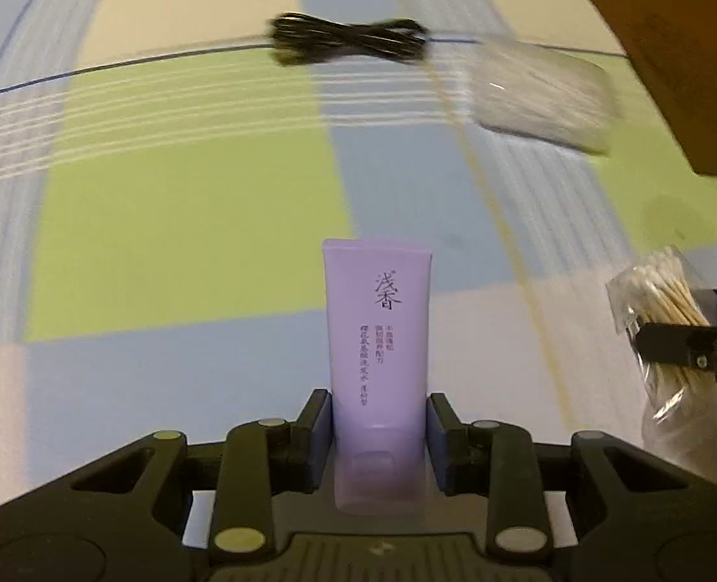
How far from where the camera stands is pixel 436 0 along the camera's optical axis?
0.295 metres

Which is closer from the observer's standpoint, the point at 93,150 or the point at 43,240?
the point at 43,240

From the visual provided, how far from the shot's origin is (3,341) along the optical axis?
0.164m

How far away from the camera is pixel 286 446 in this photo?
0.104 m

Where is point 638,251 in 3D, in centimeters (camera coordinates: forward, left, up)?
(22.3, -14.8, 2.1)

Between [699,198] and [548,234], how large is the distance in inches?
5.32

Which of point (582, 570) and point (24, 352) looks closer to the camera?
point (582, 570)

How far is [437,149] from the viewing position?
0.233 metres

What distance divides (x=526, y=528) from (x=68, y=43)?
0.343 meters

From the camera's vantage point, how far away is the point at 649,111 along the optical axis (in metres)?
0.280

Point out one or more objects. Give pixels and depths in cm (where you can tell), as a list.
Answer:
- checked cloth (168,213): 20.0 cm
- coiled black cable (348,39)
- purple tube (378,342): 13.5 cm

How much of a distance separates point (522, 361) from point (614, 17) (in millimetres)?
317

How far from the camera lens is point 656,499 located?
0.061 metres

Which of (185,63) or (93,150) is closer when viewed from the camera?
(93,150)

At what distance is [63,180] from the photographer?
0.201 m

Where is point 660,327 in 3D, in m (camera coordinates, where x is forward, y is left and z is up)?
(0.180, -0.131, -0.016)

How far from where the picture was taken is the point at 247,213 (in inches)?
8.05

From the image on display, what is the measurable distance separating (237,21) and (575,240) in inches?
9.33
